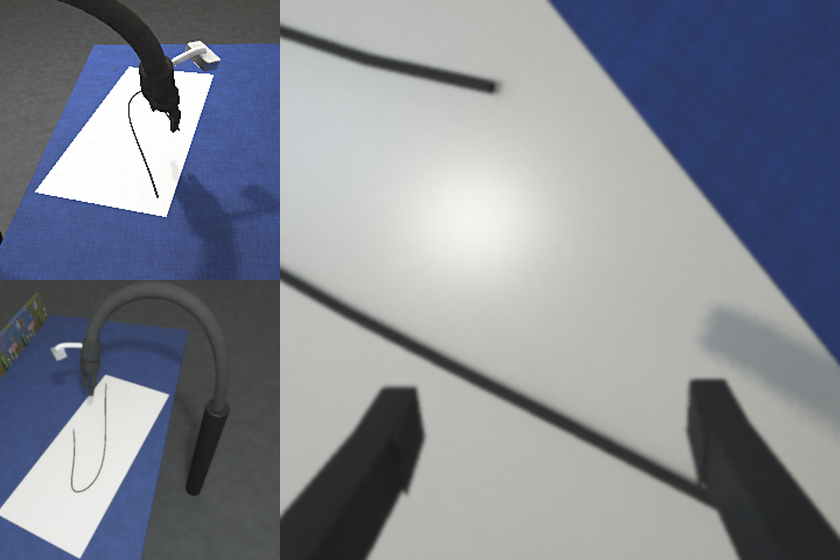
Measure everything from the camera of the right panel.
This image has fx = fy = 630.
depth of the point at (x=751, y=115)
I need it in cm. 22.5
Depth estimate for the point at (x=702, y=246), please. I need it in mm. 236
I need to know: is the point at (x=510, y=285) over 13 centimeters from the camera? Yes
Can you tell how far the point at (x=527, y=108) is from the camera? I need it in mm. 251
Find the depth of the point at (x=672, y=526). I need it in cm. 25.5
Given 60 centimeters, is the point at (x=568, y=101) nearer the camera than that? Yes
